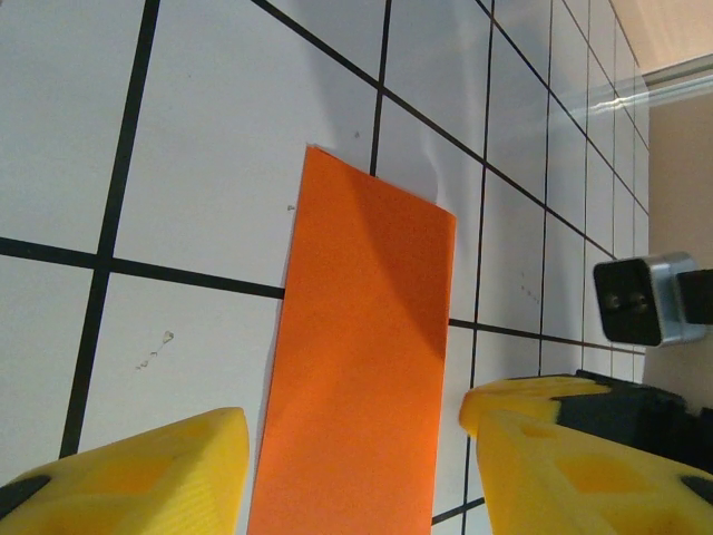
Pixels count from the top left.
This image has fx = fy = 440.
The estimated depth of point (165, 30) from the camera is 12.9 centimetres.
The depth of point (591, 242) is 42.7 centimetres.
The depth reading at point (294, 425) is 15.9 centimetres.
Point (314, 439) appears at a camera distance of 16.5 centimetres.
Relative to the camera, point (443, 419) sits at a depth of 23.1 centimetres.
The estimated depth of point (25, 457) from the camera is 10.2 centimetres.
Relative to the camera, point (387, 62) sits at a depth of 20.4 centimetres.
